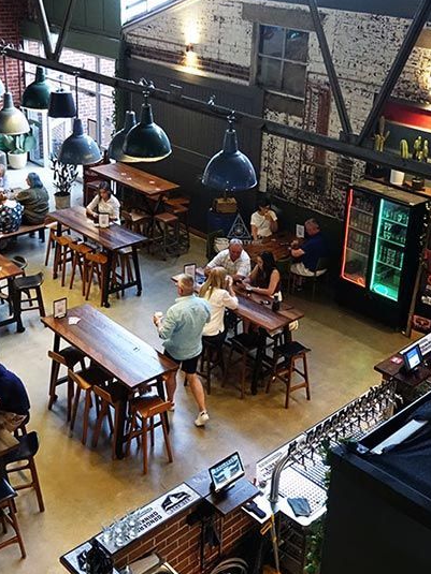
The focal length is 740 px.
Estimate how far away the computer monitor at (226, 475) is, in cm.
478.9
